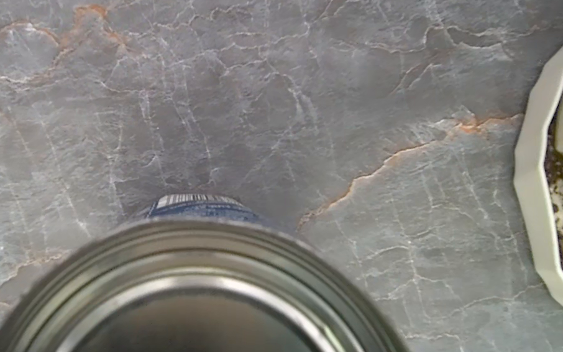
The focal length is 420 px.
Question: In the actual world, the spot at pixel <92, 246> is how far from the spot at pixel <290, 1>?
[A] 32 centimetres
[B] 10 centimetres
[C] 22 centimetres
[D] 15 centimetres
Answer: D

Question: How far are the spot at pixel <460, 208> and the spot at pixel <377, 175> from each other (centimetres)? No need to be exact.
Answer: 4 centimetres.

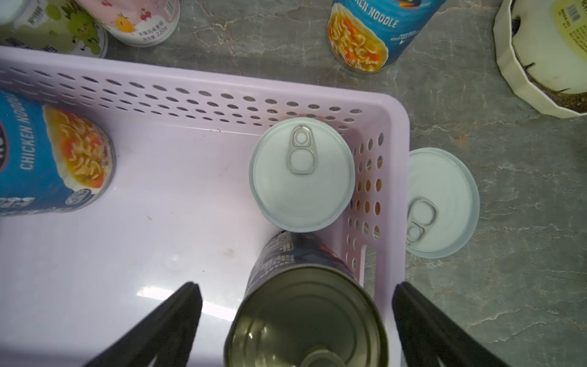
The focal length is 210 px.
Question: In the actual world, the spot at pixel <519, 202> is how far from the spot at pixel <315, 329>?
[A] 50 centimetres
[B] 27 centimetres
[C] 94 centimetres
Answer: B

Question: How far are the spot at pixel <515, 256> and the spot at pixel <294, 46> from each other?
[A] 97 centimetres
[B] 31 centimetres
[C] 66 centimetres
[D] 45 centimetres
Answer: B

